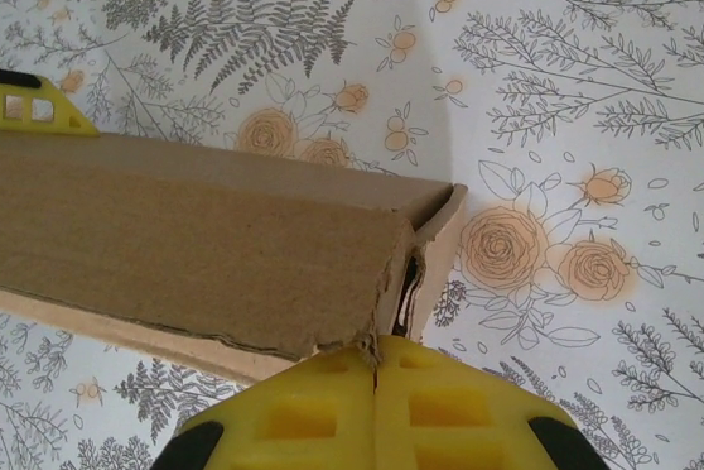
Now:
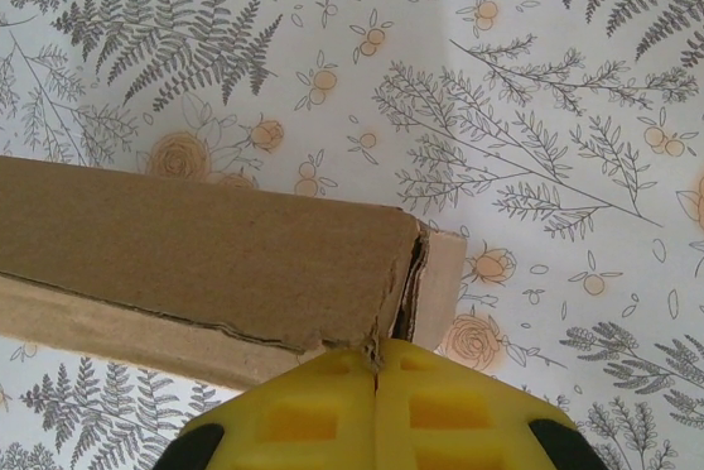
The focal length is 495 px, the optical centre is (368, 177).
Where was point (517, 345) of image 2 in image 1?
[649, 266]
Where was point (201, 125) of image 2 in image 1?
[286, 100]
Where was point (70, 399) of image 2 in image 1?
[165, 385]
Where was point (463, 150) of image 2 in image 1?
[554, 81]
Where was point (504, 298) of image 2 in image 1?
[624, 218]
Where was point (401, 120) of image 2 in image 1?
[486, 63]
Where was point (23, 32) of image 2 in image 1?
[116, 48]
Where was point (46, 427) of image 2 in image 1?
[141, 417]
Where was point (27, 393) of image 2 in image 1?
[121, 383]
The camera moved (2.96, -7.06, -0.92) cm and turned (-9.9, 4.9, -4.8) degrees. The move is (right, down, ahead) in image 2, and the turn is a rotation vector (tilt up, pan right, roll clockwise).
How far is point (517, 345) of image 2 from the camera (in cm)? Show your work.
In image 1: (649, 266)
Lens distortion: small
Without the rotation = (649, 266) rotated by (9.9, -4.9, 4.8) degrees = (587, 198)
Disparity in y = 198 − 345 = -147 px
Pixels from centre = 198 − 177 = 21 px
Depth = (focal length × move down − pixels from centre × move ahead) / disparity = (495 × (-7.06) − 21 × (-0.92)) / (-147) = (-3494.7 − (-19.32)) / (-147) = -3475.38 / (-147) = 23.6 cm
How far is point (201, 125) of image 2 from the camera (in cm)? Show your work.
In image 1: (286, 100)
Lens distortion: small
Without the rotation = (286, 100) rotated by (9.9, -4.9, 4.8) degrees = (248, -2)
Disparity in y = -2 − 125 = -127 px
Pixels from centre = -2 − 177 = -179 px
Depth = (focal length × move down − pixels from centre × move ahead) / disparity = (495 × (-7.06) − (-179) × (-0.92)) / (-127) = (-3494.7 − 164.68) / (-127) = -3659.38 / (-127) = 28.8 cm
